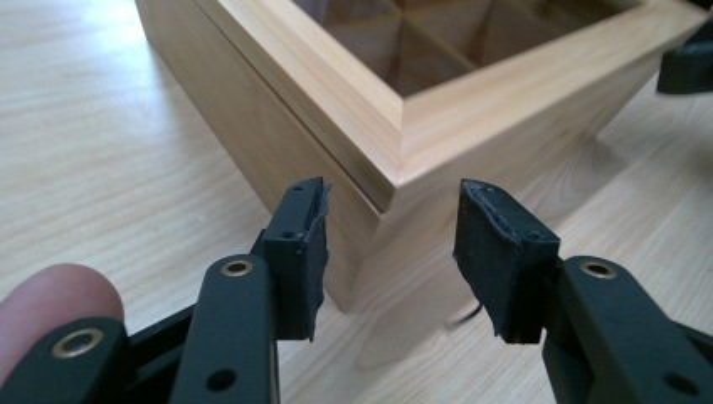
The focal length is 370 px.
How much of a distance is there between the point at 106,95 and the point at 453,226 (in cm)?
20.6

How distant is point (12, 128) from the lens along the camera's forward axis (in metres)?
0.184

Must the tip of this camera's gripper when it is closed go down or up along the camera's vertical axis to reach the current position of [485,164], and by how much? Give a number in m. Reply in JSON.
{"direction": "up", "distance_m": 0.019}

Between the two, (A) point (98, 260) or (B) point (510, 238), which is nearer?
(B) point (510, 238)

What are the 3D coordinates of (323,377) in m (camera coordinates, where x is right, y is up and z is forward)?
(-0.013, -0.068, 0.141)

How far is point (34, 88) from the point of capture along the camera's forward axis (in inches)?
7.98

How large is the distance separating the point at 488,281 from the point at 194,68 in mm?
174

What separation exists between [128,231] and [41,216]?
0.038m

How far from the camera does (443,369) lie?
0.495ft

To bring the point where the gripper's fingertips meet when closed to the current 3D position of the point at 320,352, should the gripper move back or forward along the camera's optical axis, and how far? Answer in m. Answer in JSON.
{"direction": "forward", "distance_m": 0.033}

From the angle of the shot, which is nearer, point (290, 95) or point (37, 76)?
point (290, 95)

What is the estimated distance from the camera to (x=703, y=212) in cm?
23.7

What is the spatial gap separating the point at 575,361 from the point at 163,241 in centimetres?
15.9

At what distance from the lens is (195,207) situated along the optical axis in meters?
0.175

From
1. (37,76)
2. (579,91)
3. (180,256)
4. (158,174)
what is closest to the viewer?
(579,91)

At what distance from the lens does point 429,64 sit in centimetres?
17.5

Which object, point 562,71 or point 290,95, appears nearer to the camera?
point 290,95

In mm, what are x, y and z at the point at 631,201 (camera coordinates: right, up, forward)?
(176, 1, 232)

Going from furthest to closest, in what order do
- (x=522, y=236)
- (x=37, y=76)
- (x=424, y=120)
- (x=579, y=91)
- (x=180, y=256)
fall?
(x=37, y=76)
(x=180, y=256)
(x=579, y=91)
(x=424, y=120)
(x=522, y=236)

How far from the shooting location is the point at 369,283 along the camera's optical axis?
146 mm

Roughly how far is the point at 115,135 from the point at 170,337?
0.170 m

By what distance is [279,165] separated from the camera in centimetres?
13.8

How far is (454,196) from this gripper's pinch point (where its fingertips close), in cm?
2.6

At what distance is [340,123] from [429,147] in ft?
0.082

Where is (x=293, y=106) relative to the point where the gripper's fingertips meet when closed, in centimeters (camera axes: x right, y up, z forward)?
(-2.9, 3.7, 0.0)

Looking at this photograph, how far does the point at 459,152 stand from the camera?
0.101m

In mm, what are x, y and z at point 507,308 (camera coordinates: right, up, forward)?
(30, -22, 74)
